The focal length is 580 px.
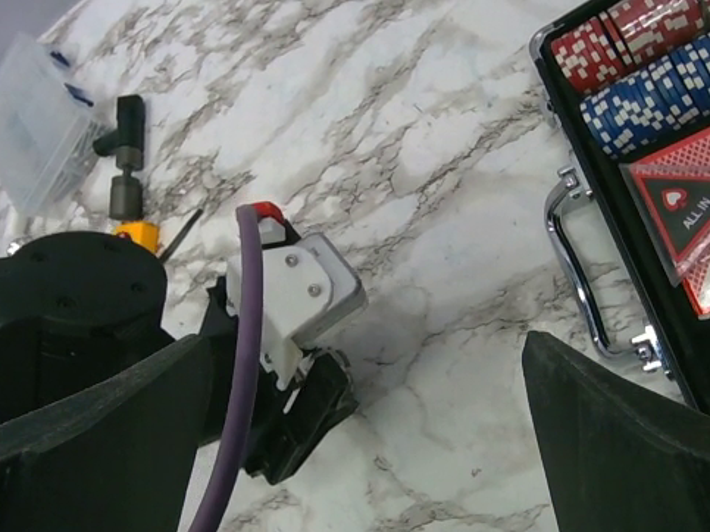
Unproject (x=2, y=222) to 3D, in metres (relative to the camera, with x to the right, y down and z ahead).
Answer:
(-0.435, -0.053, 0.734)

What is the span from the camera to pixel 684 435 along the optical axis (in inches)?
2.99

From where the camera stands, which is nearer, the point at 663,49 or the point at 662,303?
the point at 662,303

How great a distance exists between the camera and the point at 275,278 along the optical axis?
0.266 metres

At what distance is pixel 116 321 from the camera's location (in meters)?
0.214

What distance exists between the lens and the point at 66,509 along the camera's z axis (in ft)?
0.279

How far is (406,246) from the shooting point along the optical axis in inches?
16.25

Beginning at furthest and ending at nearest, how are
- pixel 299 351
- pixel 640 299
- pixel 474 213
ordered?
pixel 474 213
pixel 640 299
pixel 299 351

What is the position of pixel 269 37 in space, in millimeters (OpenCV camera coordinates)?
(-76, -206, 525)

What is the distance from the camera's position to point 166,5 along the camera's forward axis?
0.620 metres

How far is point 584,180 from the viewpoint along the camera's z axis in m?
0.316

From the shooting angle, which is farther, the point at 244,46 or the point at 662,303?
the point at 244,46

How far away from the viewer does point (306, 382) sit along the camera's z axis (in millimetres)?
310

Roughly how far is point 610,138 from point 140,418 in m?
0.282

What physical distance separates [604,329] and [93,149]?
1.746 ft

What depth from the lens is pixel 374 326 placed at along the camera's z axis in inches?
16.41

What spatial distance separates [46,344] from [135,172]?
1.395 ft

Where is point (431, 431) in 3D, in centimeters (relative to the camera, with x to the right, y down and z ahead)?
(5.1, 11.0, 38.0)

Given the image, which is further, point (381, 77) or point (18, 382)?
point (381, 77)

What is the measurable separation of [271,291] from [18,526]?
0.191 metres

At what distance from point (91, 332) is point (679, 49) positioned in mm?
309

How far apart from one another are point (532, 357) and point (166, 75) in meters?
0.561

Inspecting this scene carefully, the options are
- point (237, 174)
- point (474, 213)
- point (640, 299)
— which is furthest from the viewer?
point (237, 174)
